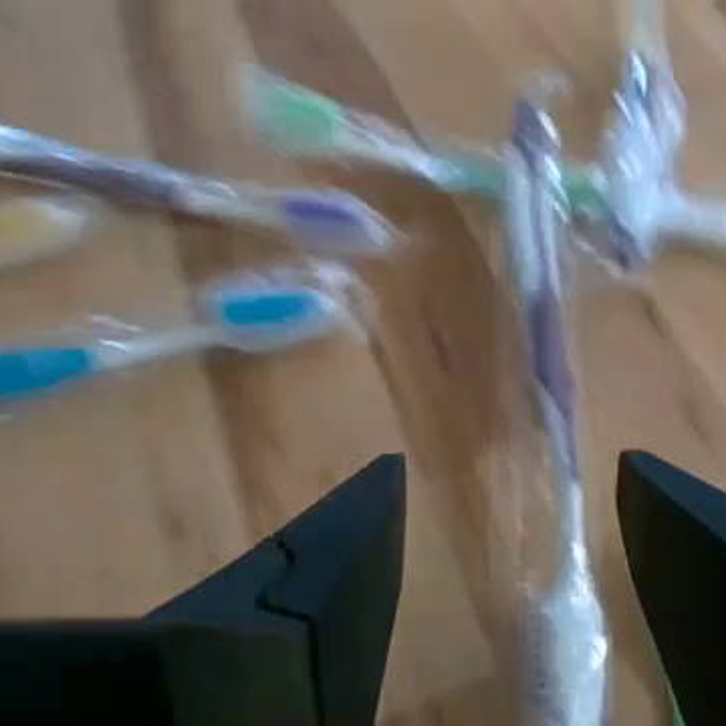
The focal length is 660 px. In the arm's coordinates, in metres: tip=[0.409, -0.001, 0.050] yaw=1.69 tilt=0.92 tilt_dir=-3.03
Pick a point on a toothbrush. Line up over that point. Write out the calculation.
Toothbrush: pixel (15, 232)
Spot straight below the gripper: (500, 563)
Error right in the picture ≈ -0.140 m
Error up in the picture ≈ 0.087 m
Picture right, in the arm's axes = (cos(yaw), sin(yaw)) = (cos(1.69), sin(1.69)) = (-0.119, 0.993)
Picture up, in the arm's axes = (-sin(yaw), cos(yaw)) = (-0.993, -0.119)
Move = error right * picture right + error up * picture up = -0.140 * (-0.119, 0.993) + 0.087 * (-0.993, -0.119) = (-0.070, -0.149) m
Goal = tip + move = (0.409, -0.001) + (-0.070, -0.149) = (0.339, -0.150) m
Distance to move = sqrt((-0.070)^2 + (-0.149)^2) = 0.165 m
Lined up to begin with (within 0.02 m)? 0.165 >= 0.02, so no
